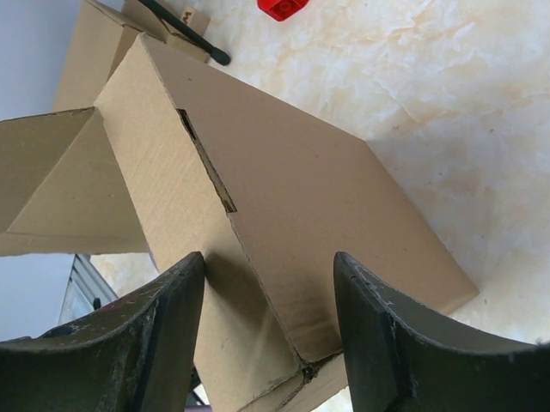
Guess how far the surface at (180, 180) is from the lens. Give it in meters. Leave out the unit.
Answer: 0.162
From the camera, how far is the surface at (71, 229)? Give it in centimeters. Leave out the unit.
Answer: 32.2
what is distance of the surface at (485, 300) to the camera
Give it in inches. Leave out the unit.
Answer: 12.1
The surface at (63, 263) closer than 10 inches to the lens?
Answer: No.
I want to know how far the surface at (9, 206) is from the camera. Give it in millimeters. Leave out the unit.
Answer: 254
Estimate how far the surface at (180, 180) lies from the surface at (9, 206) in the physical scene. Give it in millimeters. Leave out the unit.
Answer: 169
